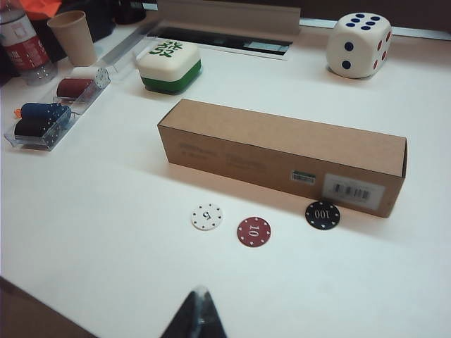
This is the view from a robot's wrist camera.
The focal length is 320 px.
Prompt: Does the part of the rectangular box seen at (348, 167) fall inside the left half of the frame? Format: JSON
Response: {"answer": "no"}

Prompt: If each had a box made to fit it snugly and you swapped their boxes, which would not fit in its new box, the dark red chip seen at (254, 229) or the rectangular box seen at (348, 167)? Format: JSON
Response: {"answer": "the rectangular box"}

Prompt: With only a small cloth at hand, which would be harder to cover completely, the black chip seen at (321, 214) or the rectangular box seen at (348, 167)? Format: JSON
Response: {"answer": "the rectangular box"}

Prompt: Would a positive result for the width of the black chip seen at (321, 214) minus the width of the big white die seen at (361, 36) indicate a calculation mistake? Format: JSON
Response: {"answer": "yes"}

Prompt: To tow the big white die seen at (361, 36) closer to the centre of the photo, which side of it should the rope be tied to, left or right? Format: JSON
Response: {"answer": "left"}

